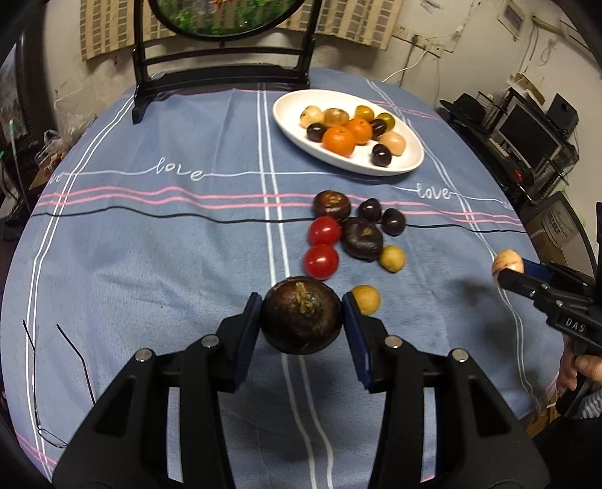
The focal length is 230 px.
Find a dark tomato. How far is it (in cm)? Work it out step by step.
Pixel: (320, 262)
Endpoints: (305, 256), (337, 267)
Span in pixels = √((337 − 305)² + (267 − 256)²) = 34 px
Actual span ≈ 3.0 cm
Depth = focal length × actual span / span in pixels = 230 × 3.0 / 34 = 20.3 cm
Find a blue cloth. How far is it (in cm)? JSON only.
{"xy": [126, 281], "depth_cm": 16.1}
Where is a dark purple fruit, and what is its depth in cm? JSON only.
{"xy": [301, 316], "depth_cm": 10.2}
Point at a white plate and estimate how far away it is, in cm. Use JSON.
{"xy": [287, 111], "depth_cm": 34.3}
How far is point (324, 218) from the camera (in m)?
0.222
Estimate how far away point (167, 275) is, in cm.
17.6
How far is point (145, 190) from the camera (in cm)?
22.4
